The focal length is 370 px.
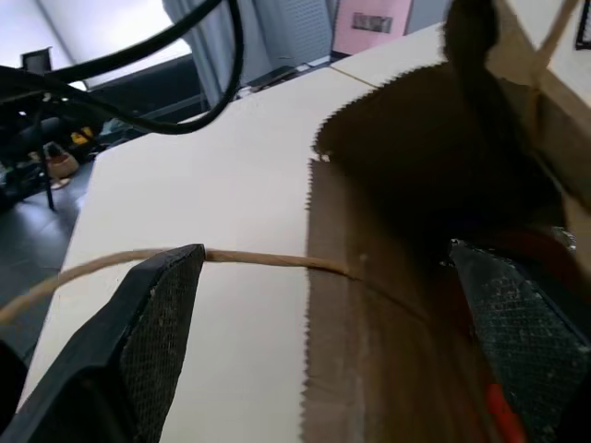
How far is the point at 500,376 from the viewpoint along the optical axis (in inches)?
3.04

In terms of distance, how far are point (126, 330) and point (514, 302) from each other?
7.4cm

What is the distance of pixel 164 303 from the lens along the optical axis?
0.07 metres

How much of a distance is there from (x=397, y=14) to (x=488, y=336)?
95.8 cm

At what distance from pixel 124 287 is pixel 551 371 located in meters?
0.08

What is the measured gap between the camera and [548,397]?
6.4 centimetres

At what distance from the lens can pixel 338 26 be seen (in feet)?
3.22

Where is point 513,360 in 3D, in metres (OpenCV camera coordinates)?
(0.045, 0.028, 0.073)

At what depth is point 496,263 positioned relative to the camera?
0.08 metres

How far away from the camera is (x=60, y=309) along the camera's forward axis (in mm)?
291

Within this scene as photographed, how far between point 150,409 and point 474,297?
0.08 metres

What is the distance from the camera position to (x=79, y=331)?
0.202ft

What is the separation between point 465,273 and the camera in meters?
0.10

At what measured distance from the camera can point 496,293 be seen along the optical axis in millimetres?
80

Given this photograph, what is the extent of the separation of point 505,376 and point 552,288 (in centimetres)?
2.2

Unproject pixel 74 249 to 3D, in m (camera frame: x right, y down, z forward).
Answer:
(-0.215, 0.028, 0.360)

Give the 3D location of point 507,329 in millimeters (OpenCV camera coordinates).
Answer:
(45, 22, 75)
